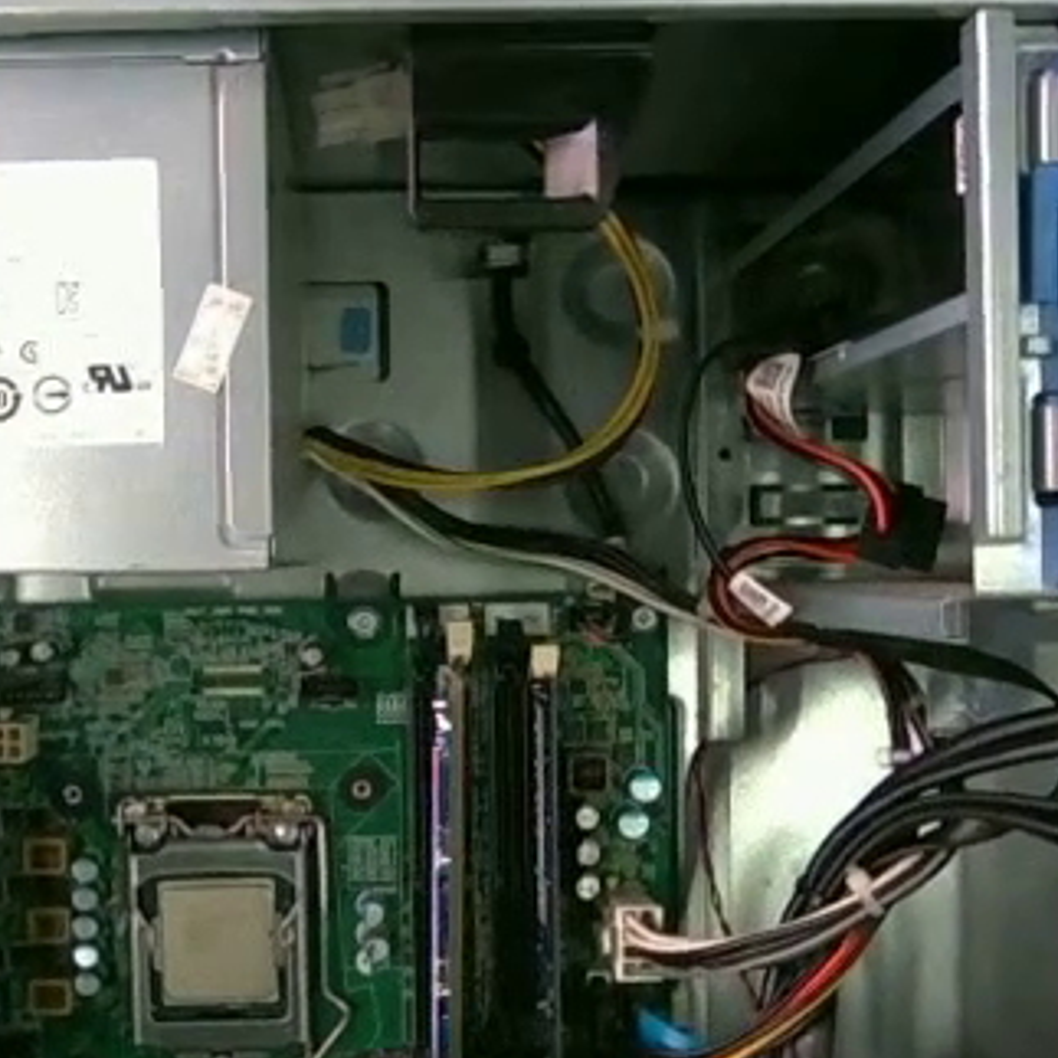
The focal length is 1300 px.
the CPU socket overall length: 0.065 m
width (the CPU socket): 0.045 m
